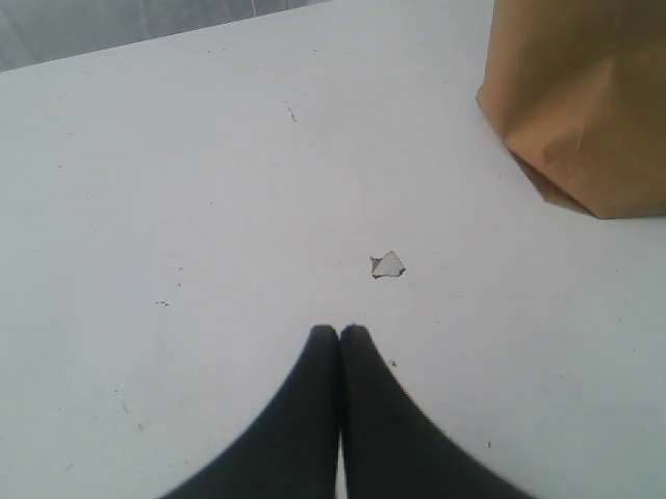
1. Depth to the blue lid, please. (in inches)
This photo doesn't show any blue lid.
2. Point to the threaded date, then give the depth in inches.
This image doesn't seem to have a threaded date in it.
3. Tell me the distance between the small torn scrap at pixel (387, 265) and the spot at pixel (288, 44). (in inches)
Approx. 14.4 inches.
